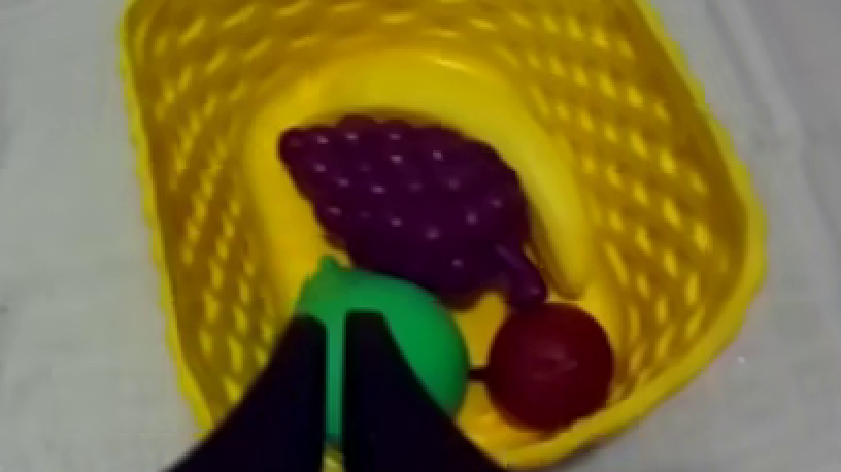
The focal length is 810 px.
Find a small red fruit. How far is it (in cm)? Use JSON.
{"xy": [551, 363], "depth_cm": 26.7}
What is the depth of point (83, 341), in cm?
32.8
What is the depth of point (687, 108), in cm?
24.4
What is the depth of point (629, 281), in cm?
30.4
